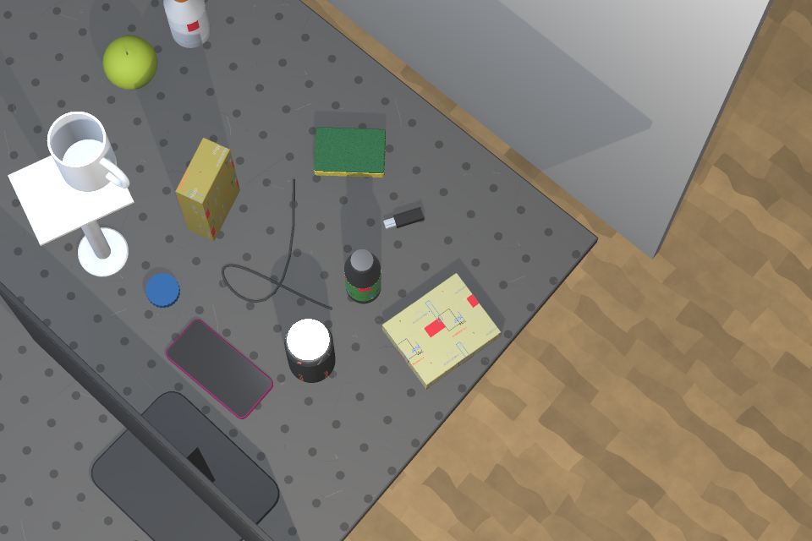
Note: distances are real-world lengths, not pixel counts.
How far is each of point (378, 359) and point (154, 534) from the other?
0.387 meters

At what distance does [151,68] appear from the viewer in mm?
3043

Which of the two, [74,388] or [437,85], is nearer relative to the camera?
[74,388]

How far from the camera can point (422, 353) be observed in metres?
2.962

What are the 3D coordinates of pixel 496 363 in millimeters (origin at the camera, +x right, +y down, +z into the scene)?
(162, 168, 3904)

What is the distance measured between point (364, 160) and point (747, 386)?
114.9 centimetres

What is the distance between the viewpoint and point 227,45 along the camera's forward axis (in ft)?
10.189

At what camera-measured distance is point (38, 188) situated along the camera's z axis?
272.0cm

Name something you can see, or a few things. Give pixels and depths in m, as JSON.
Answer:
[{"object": "box", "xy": [441, 330], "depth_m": 2.970}]

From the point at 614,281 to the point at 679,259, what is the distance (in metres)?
0.126

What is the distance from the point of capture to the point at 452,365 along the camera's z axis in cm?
295.8

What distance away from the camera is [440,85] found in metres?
4.005

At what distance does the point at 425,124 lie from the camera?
3077 millimetres

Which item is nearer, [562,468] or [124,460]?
[124,460]

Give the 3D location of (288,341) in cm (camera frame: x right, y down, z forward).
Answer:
(-15.4, 9.3, 286.1)

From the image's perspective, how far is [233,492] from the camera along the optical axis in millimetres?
2936

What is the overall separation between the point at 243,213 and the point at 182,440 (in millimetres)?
468

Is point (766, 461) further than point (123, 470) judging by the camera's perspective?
Yes
